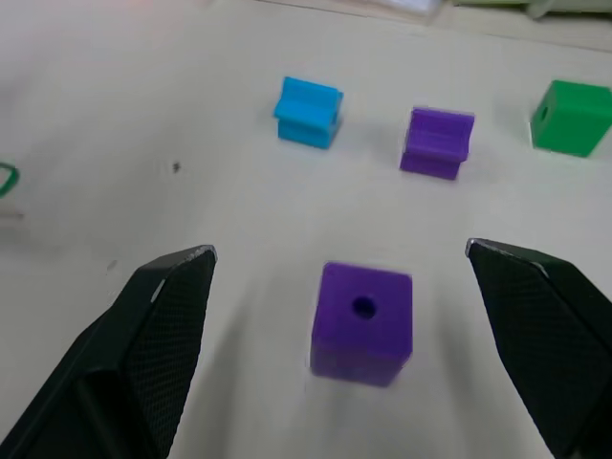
### please estimate depth for the purple cube located at (362, 322)
Tell me briefly.
Approximately 108mm.

### what is distance of pixel (427, 191) to the camera
Tell me briefly.
185mm.

### Q: distance between the purple cube located at (362, 322) and pixel (219, 330)? Tell me briefly.
They're about 54mm apart.

### How far is pixel (493, 262) from where the picture was taken? Tell me briefly.
I'd estimate 93mm.

### If you measured from the camera, how much farther would pixel (409, 127) be than pixel (397, 427)? Tell me briefly.
72mm.

### Depth-wise, pixel (247, 395) or pixel (385, 152): which comes first? Tell me briefly.
Looks like pixel (247, 395).

### Work out how far pixel (219, 330) is from the camera's viewpoint. Tell me briefly.
Pixel (219, 330) sits about 133mm away.

### how far away is pixel (247, 395) from pixel (385, 152)
Tell me briefly.
About 142mm apart.

